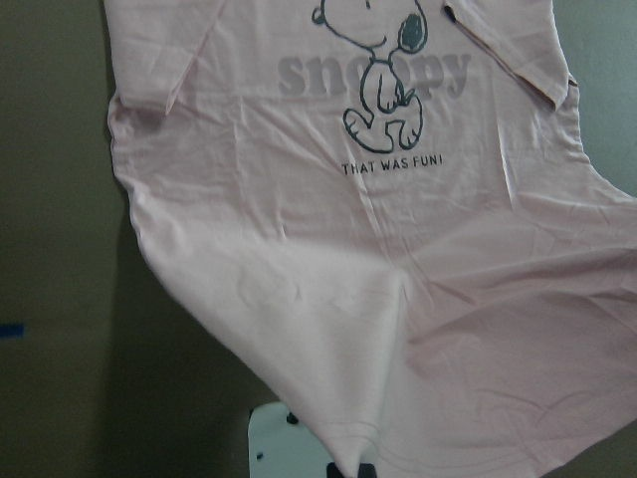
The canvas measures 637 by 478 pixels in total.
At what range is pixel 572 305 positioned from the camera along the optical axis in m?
0.474

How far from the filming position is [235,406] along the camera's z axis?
1.361 feet

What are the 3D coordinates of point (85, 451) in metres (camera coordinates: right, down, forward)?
(-0.192, 0.172, 0.378)

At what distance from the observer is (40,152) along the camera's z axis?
1.198 feet

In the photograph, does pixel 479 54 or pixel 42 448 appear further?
pixel 479 54

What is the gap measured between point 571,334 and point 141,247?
421 millimetres

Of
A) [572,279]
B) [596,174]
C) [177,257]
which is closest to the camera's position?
[177,257]

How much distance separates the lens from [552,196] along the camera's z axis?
1.702 feet

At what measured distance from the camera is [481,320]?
0.459 m

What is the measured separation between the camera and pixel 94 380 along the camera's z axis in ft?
1.245

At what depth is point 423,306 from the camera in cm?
45.6

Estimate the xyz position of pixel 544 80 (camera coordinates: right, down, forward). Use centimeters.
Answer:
(25.2, -18.0, 51.5)

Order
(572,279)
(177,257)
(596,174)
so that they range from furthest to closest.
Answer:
(596,174) > (572,279) > (177,257)

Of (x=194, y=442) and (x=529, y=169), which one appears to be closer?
(x=194, y=442)

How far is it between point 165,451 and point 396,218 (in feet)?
0.976

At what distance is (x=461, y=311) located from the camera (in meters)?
0.458

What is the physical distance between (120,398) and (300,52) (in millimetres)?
342

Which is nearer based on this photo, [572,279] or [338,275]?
[338,275]

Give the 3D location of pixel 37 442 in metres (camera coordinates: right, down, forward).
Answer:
(-0.225, 0.160, 0.367)

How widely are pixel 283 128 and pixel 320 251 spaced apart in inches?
4.63

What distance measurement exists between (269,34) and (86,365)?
32.6 cm

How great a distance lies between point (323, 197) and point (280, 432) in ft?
0.710

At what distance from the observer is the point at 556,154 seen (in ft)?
1.715
